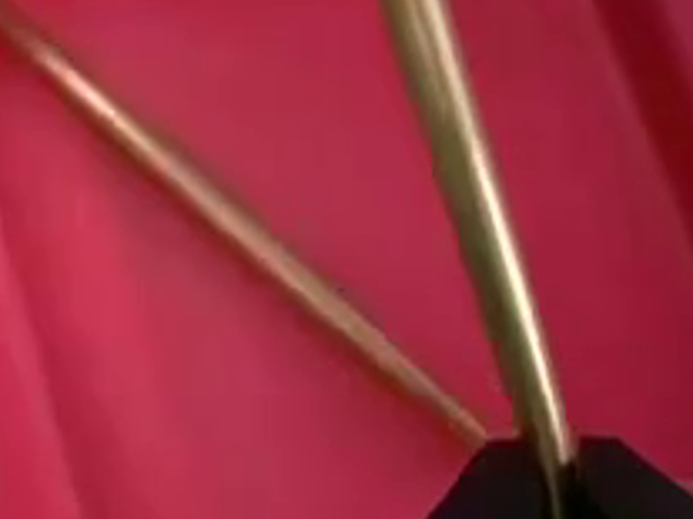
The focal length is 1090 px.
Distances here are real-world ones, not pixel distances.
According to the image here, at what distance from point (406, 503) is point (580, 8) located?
9.3 centimetres

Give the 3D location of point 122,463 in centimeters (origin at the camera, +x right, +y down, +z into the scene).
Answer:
(-3.5, 3.3, 17.5)

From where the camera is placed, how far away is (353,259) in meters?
0.18

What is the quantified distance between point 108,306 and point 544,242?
73 millimetres

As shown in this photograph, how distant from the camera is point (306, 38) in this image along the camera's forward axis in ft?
0.63

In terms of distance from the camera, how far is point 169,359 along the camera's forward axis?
0.589 feet

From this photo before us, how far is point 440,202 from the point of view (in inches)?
7.30

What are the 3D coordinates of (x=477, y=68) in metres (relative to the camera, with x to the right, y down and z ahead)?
(0.023, -0.033, 0.191)

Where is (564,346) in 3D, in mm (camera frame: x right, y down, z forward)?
(37, 15, 181)

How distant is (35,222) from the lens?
18.5 centimetres

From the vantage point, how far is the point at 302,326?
0.18 metres

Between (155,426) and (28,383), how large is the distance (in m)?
0.02

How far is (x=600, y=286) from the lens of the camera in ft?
0.60

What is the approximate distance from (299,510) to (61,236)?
0.06m

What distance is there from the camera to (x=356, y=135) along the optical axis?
18.9 centimetres

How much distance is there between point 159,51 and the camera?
192 millimetres

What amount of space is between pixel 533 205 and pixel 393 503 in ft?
0.18
